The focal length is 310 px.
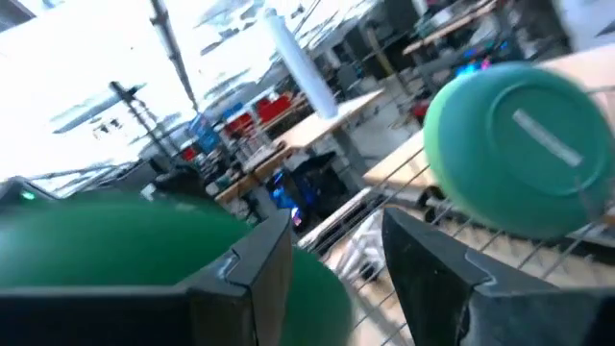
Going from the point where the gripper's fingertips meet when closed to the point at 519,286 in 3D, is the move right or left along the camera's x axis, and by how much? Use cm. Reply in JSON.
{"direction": "right", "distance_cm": 2.9}

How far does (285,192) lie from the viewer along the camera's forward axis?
3478 mm

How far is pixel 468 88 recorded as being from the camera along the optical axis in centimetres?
44.2

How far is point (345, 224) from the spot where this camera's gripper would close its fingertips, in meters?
0.832

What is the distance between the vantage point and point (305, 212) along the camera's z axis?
11.386 feet

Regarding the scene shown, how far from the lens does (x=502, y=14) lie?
3429mm

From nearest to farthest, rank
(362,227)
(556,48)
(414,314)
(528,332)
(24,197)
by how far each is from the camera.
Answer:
(528,332) → (414,314) → (24,197) → (362,227) → (556,48)

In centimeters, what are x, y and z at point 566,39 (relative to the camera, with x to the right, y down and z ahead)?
(292.5, -151.4, 348.7)

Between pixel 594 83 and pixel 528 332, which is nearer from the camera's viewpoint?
pixel 528 332

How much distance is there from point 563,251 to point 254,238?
522 millimetres

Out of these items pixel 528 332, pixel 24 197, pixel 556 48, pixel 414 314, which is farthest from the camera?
pixel 556 48

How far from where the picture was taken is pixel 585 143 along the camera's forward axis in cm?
41.0

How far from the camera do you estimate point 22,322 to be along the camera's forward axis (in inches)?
1.36

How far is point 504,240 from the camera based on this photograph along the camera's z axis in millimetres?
516

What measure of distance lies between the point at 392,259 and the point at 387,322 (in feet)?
1.575

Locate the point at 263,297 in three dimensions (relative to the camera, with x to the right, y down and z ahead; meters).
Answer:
(-0.010, 0.029, 0.073)

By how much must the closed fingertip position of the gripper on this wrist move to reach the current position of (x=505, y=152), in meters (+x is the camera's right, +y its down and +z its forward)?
(0.254, -0.047, 0.304)

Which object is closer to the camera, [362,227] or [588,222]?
[588,222]

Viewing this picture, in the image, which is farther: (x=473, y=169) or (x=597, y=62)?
(x=597, y=62)

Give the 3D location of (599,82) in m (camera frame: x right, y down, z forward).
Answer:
(0.734, -0.230, 0.778)

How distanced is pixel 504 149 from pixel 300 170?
3078 millimetres

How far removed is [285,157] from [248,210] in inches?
22.86

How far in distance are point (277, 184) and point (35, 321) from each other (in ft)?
11.297

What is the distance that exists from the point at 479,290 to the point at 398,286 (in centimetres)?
3.8

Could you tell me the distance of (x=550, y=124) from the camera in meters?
0.419

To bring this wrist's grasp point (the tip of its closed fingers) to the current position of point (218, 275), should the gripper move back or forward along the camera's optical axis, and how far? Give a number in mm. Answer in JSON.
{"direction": "back", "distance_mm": 47}

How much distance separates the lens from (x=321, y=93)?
2.724 metres
